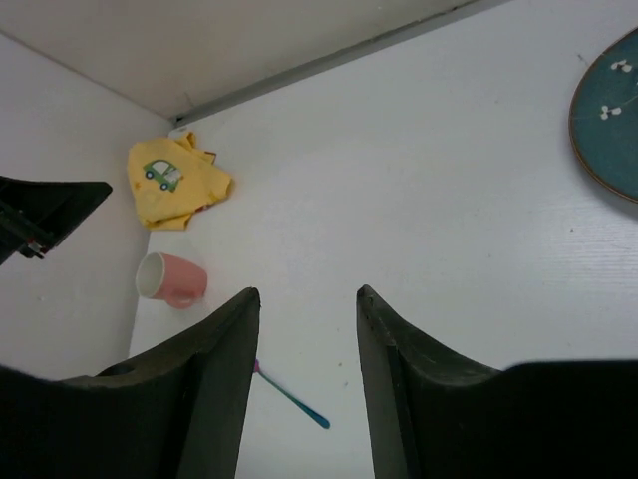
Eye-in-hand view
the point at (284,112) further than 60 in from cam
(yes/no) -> No.
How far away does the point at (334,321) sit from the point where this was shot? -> 22.0 in.
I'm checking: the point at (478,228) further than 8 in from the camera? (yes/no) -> Yes.
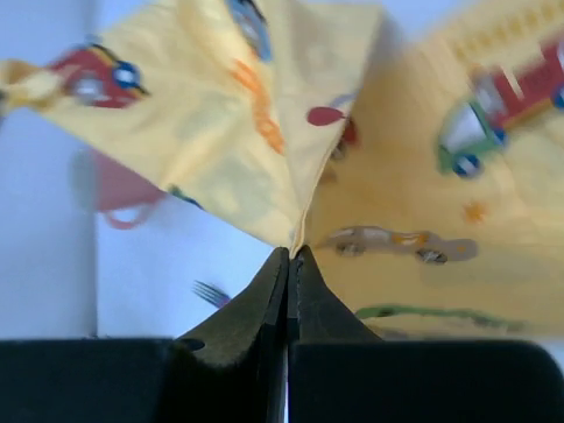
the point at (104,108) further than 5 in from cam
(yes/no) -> Yes.
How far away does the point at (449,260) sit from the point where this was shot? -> 13.6 in.
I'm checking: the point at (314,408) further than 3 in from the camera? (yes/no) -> No.
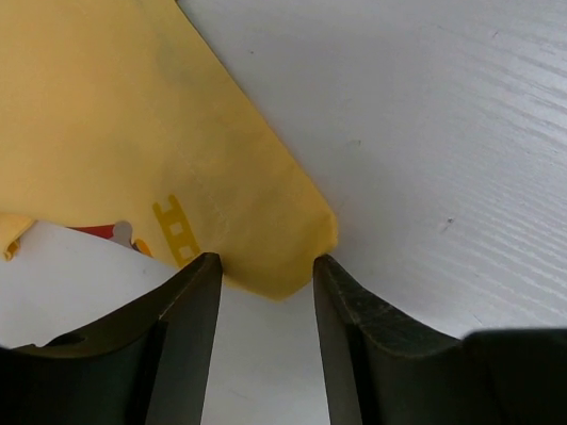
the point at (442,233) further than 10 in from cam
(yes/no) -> No.
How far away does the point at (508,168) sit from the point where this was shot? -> 4.8 in.
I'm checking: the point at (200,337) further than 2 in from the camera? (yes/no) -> Yes.
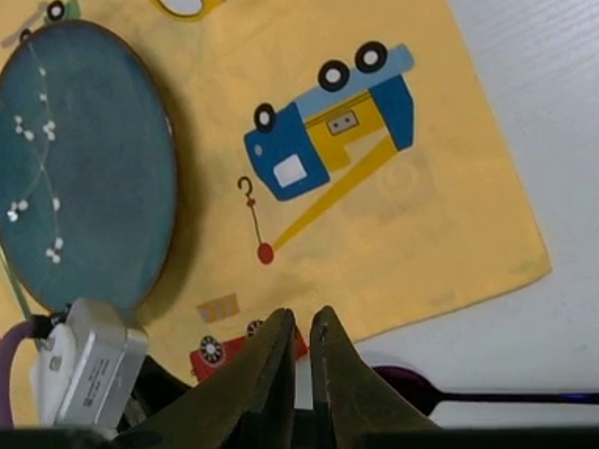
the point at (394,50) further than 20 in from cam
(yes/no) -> No.
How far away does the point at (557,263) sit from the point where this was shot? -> 11.4 in.
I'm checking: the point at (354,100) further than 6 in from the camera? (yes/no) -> Yes.
